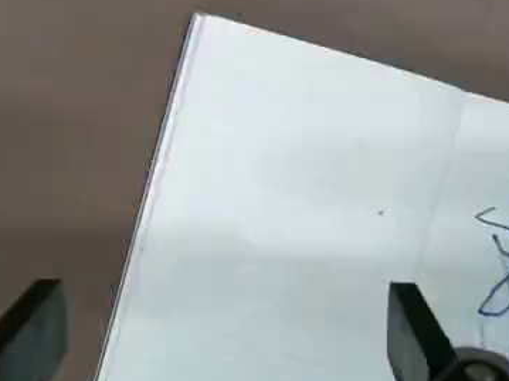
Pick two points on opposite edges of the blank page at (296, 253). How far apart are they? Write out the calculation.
Physical size ≈ 13.4 cm
Opposite edges: (139, 214), (396, 278)
Apparent size = √((396 − 139)² + (278 − 214)²) = 265 px
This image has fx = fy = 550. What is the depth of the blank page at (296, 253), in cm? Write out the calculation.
Depth = focal length × physical size ÷ apparent size = 550 × 13.4 ÷ 265 = 27.8 cm
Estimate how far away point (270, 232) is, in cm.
27.4
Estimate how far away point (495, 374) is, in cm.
9.4
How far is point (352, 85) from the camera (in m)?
0.27
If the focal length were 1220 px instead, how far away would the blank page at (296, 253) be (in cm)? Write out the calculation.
Depth = focal length × physical size ÷ apparent size = 1220 × 13.4 ÷ 265 = 61.7 cm
